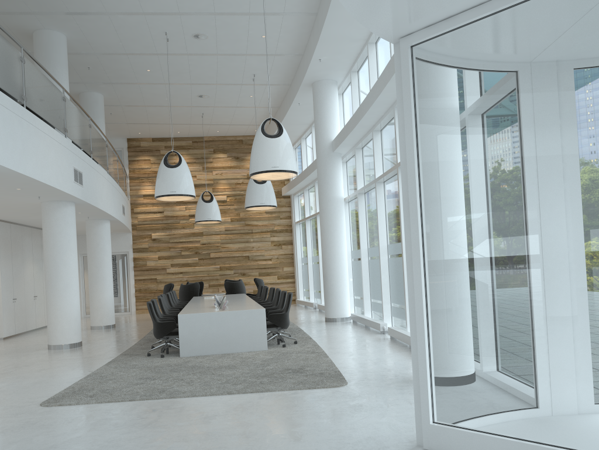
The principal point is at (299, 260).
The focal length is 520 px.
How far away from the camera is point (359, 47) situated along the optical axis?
1133cm

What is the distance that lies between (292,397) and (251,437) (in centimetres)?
133

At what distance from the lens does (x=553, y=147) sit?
323 centimetres

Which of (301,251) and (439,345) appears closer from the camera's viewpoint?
(439,345)

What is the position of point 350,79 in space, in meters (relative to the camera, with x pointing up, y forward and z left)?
(4.56, 13.09, -1.28)

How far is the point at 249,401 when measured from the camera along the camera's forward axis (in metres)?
5.67

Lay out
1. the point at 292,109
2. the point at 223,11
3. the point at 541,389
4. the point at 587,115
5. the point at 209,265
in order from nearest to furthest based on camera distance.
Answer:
the point at 587,115
the point at 541,389
the point at 223,11
the point at 292,109
the point at 209,265

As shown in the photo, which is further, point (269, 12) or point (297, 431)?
point (269, 12)

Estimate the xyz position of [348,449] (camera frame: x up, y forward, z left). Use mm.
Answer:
(-1457, 4024, -383)

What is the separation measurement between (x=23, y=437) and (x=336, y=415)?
291 centimetres

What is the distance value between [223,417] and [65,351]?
21.8 feet

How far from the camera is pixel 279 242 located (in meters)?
20.4

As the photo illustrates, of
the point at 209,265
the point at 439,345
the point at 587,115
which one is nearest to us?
the point at 587,115

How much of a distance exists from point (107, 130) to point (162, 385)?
47.3ft

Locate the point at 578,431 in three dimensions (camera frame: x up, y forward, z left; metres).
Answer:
(-1.04, 3.17, -1.71)

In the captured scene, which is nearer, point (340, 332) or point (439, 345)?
point (439, 345)

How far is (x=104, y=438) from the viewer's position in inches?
182

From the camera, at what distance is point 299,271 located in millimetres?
20199

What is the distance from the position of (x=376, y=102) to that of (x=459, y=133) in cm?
591

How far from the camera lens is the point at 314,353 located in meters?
8.45

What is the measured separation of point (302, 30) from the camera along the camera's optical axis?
11600mm

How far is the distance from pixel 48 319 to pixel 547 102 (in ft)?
34.2

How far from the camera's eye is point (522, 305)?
339 cm
